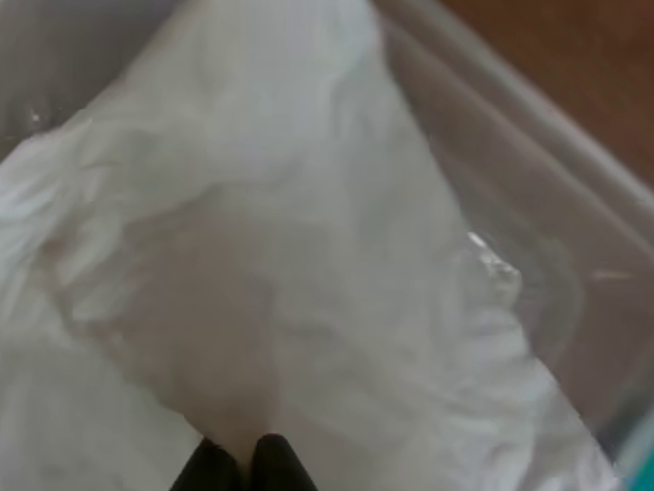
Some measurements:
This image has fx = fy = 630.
Input: Check whether the camera can see a crumpled white napkin. Answer yes or no.
Output: Yes.
Input: What's the camera depth reading for the spot at pixel x=641, y=422? Use metres.
Output: Roughly 0.296 m from the viewpoint.
Input: The spot at pixel x=156, y=148 and the spot at pixel x=622, y=171: distance? Use metres.
Output: approx 0.248 m
